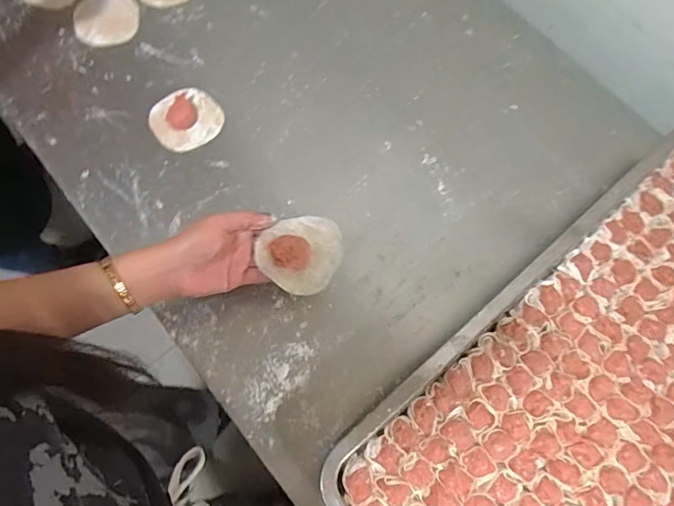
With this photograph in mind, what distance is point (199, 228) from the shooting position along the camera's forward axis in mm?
422

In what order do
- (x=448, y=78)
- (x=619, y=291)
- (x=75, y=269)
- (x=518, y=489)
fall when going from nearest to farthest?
(x=75, y=269) → (x=518, y=489) → (x=619, y=291) → (x=448, y=78)

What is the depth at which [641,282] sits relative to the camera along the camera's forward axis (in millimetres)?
524

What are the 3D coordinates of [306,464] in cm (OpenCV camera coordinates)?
(-3.1, 20.8, 46.9)

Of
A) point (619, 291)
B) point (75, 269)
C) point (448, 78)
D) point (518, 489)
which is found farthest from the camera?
point (448, 78)

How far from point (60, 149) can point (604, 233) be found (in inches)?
24.94

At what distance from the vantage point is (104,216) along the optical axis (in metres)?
0.537

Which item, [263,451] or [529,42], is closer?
[263,451]

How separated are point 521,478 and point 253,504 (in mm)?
846

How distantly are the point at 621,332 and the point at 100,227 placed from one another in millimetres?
569

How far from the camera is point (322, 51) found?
61.2 cm

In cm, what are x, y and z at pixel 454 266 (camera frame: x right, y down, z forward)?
(12.9, 1.5, 54.5)

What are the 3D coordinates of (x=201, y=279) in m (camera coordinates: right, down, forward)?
(-0.126, 0.025, 0.433)

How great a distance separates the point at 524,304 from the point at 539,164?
0.187 meters

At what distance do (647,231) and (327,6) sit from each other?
0.468 metres

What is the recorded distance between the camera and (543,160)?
594 mm

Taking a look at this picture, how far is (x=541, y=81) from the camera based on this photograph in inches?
24.71

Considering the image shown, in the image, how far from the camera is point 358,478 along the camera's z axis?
43.7cm

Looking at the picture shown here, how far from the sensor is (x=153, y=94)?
23.18 inches

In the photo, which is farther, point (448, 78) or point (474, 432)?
point (448, 78)

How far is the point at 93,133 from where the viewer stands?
56.9cm

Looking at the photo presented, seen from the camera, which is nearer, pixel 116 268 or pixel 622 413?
pixel 116 268

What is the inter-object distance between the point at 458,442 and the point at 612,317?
20.6 cm
